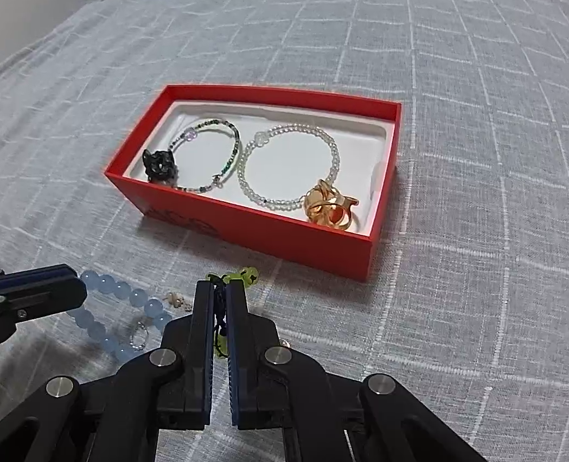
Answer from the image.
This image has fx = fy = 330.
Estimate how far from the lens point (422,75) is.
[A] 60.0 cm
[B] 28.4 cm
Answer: B
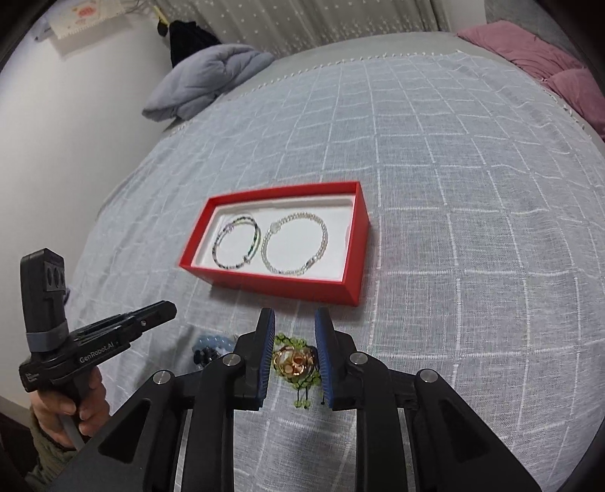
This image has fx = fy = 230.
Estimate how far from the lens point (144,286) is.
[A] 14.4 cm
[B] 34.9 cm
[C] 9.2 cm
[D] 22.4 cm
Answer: B
